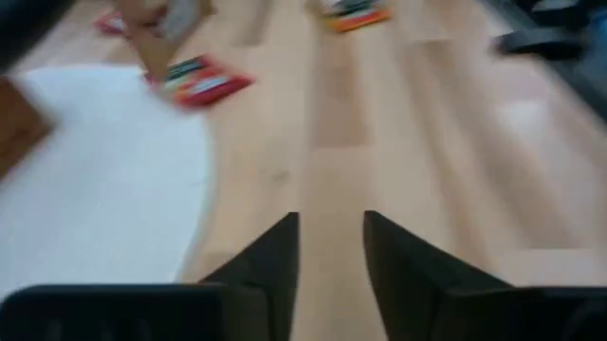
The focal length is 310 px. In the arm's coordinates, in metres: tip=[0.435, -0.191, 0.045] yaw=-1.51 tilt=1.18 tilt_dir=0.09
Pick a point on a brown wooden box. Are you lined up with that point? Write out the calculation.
Brown wooden box: pixel (24, 126)
Spot straight below the gripper: (333, 291)
Offset right in the picture ≈ -0.224 m
Offset up in the picture ≈ 0.123 m
Picture right, in the arm's axes = (cos(yaw), sin(yaw)) = (cos(-1.51), sin(-1.51)) = (0.061, -0.998)
Picture up, in the arm's axes = (-sin(yaw), cos(yaw)) = (0.998, 0.061)
Move = offset right × picture right + offset up × picture up = -0.224 × (0.061, -0.998) + 0.123 × (0.998, 0.061) = (0.109, 0.231) m
Target = tip + move = (0.435, -0.191) + (0.109, 0.231) = (0.544, 0.040) m
Distance to move = √(0.109² + 0.231²) = 0.255 m
Lined up (within 0.02 m)? 0.255 ≥ 0.02, so no
